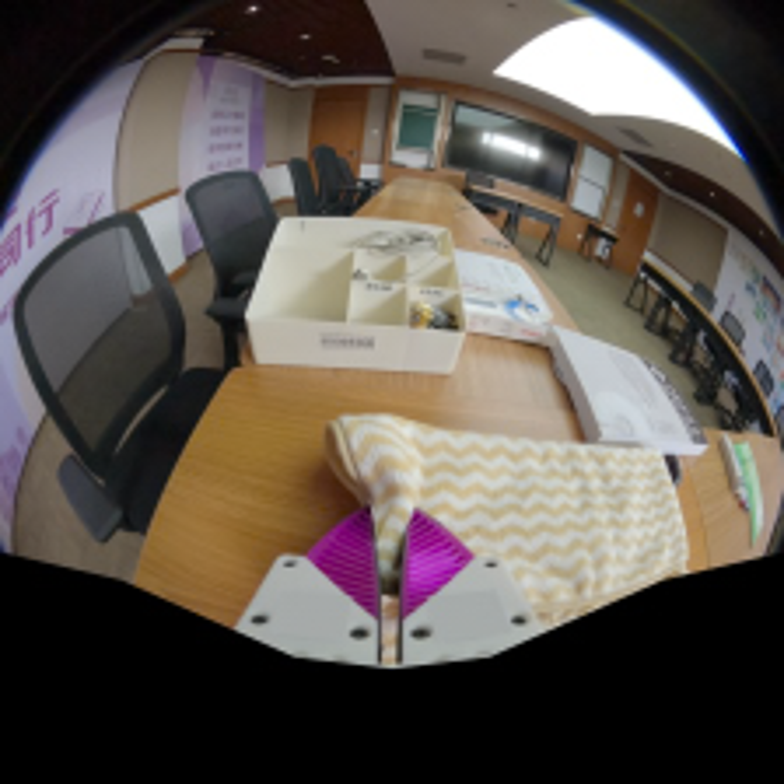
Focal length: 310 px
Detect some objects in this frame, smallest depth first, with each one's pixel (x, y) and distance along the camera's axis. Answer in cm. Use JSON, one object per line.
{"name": "white storage box", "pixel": [330, 292], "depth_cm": 34.6}
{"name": "black mesh office chair", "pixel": [236, 218], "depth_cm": 86.7}
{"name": "black mesh office chair", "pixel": [299, 169], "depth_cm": 122.4}
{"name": "black mesh office chair", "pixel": [337, 194], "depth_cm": 189.3}
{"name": "black mesh office chair", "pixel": [348, 176], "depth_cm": 220.7}
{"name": "black desk", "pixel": [516, 208], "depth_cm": 288.5}
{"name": "black desk", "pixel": [593, 232], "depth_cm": 423.0}

